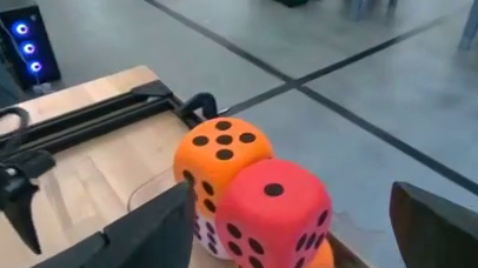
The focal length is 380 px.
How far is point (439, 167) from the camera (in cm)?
182.1
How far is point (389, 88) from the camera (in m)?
2.378
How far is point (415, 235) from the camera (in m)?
0.093
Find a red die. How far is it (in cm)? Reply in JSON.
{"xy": [272, 219], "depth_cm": 30.5}
